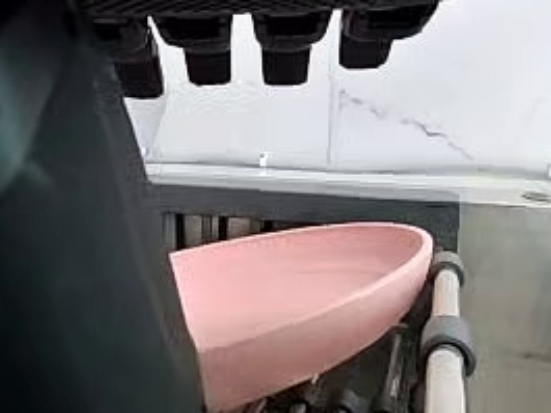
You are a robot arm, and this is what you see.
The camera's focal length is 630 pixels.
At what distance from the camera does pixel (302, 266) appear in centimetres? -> 26.9
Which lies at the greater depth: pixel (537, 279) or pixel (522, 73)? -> pixel (522, 73)
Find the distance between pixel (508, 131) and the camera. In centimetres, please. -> 45.7
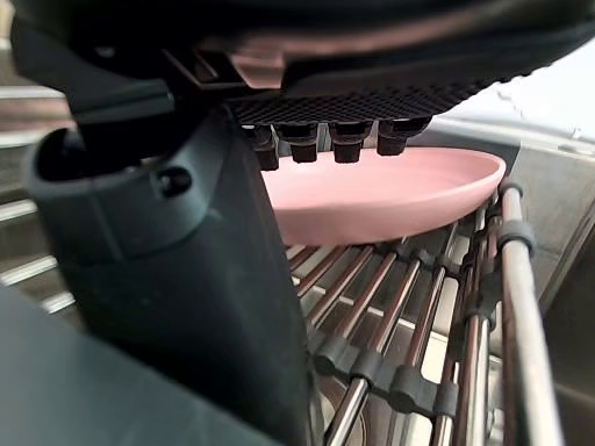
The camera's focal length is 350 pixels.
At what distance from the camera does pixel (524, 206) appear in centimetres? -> 26.2
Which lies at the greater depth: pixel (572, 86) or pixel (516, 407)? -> pixel (572, 86)
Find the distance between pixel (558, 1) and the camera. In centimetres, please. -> 4.2
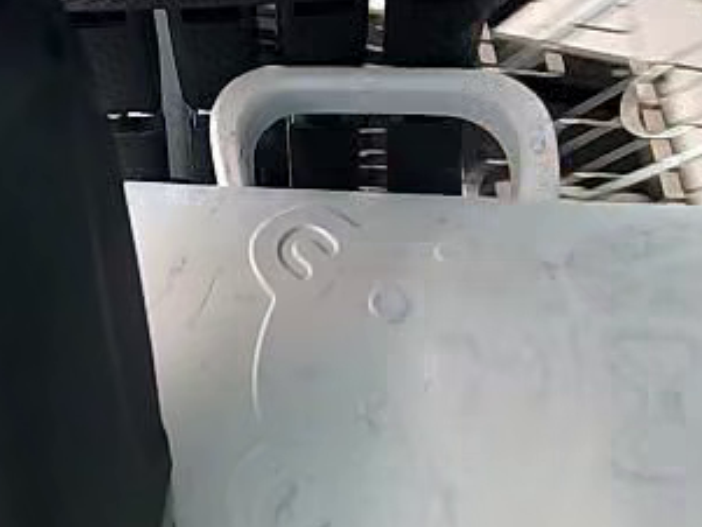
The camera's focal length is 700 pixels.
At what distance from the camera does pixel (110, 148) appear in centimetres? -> 6.5
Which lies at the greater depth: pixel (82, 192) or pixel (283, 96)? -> pixel (283, 96)
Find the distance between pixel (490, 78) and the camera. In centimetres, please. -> 12.0
